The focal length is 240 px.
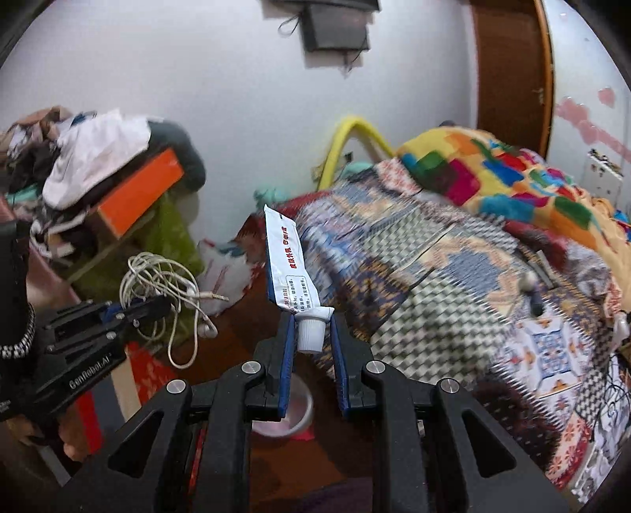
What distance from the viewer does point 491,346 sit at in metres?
0.286

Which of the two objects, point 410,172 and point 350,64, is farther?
point 350,64

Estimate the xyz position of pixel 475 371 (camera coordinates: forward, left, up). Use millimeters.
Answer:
(284, -261, -172)

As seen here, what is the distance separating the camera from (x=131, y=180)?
1.460 feet

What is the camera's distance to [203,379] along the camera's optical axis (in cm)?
79.8

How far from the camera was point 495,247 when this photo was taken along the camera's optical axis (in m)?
0.430

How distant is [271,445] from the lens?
60.1 centimetres

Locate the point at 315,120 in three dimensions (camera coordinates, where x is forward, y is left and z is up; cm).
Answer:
(118.4, -4.1, 77.2)

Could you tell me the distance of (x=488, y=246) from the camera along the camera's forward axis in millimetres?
437

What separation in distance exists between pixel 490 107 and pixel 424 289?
2912 millimetres

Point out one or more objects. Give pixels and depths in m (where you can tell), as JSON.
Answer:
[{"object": "pale tub", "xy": [302, 414]}, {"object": "white tube", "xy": [290, 264], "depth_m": 0.139}]

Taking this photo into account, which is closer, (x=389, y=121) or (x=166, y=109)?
(x=166, y=109)

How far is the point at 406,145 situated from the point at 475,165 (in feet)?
0.950

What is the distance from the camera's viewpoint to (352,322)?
1.471ft

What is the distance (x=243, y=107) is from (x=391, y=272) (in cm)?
100.6

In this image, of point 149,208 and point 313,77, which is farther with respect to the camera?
point 313,77

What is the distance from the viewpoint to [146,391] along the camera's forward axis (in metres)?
0.491

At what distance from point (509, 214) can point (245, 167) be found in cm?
113.1
